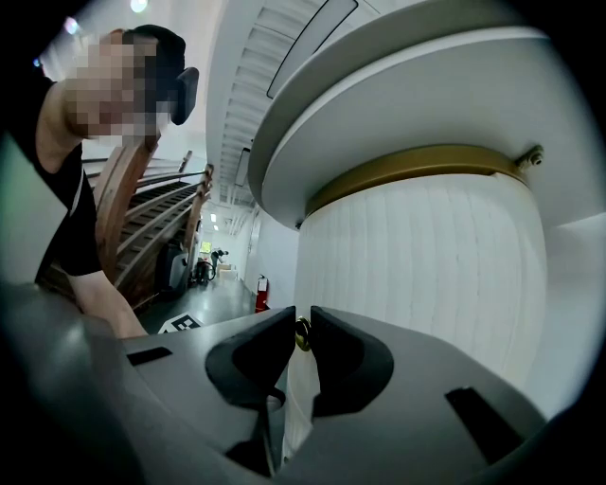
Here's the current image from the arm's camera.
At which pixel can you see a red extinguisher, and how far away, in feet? (259, 292), 5.5 ft
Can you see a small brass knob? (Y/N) Y
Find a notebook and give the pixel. No notebook in view, so I can't say.
